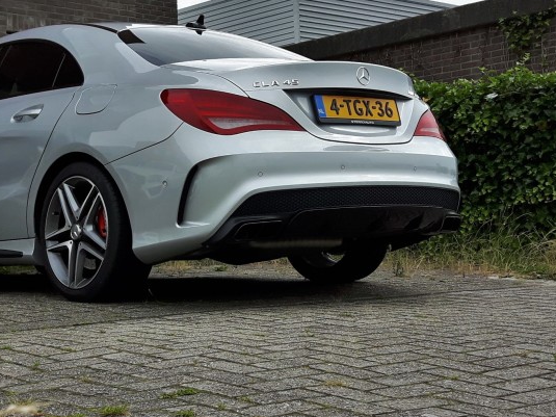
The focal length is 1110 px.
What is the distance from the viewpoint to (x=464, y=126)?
33.7 feet

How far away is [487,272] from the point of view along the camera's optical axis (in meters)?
8.86

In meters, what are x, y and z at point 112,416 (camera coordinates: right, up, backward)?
(-0.49, -0.62, -3.31)

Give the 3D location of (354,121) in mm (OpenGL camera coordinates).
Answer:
(409, 470, -5998)

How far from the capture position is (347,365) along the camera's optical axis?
4187mm

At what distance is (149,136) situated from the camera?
5.70 meters

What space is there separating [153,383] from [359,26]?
25.7 m

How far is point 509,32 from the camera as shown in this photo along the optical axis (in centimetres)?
1156

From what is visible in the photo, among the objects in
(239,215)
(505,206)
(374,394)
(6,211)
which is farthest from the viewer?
(505,206)

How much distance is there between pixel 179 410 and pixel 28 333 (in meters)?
1.78

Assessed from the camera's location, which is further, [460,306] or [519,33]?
[519,33]

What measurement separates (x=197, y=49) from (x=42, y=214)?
132cm

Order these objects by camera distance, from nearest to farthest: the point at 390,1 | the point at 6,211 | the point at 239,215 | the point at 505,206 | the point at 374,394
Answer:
the point at 374,394
the point at 239,215
the point at 6,211
the point at 505,206
the point at 390,1

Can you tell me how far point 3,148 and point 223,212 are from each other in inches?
72.2

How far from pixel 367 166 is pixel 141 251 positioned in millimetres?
1270

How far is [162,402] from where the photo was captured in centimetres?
350

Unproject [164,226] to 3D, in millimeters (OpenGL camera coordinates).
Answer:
(-579, -90, -5634)

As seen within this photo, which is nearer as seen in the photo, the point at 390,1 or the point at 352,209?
the point at 352,209

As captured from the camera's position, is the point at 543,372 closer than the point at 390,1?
Yes

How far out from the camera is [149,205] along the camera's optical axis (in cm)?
569

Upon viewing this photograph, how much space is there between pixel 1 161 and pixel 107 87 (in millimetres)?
998

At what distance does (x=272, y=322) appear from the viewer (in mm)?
5294

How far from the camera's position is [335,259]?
24.8 feet
